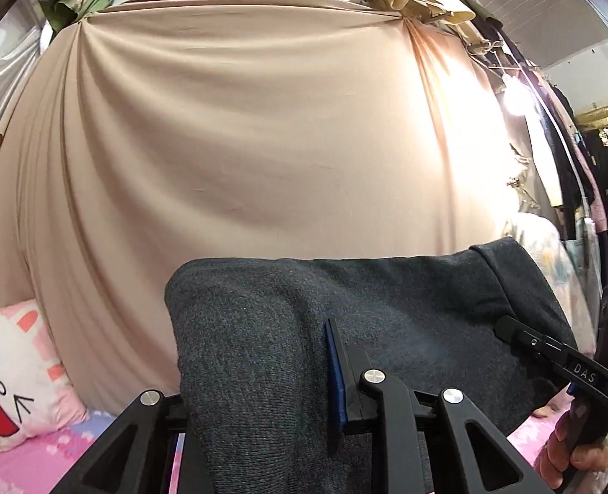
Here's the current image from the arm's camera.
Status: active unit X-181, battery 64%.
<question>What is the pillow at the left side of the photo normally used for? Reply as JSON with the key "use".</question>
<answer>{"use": "resting the head on or decorating a bed"}</answer>
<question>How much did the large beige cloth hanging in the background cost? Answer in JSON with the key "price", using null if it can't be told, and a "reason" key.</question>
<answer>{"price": null, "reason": "The photo can't show what the cloth cost."}</answer>
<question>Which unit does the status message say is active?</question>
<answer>The active unit is X-181.</answer>
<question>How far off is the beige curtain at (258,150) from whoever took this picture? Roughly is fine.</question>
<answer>45 cm</answer>
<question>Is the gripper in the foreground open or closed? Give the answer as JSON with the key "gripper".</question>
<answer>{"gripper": "open"}</answer>
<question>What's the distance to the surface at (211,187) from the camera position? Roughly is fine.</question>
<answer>44 cm</answer>
